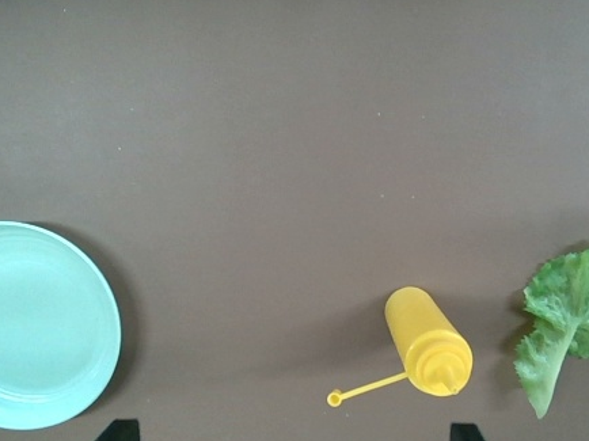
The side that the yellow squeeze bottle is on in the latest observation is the right.
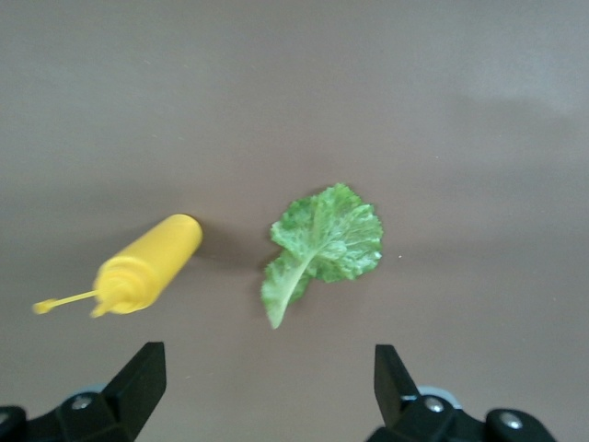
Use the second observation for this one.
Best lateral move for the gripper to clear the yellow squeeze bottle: right.
